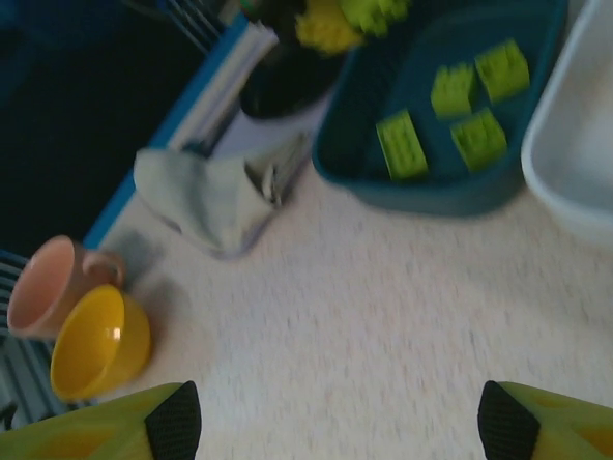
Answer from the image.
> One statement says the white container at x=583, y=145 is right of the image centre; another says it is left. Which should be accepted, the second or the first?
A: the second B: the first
B
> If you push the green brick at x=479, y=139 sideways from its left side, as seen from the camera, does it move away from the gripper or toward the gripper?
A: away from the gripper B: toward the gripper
A
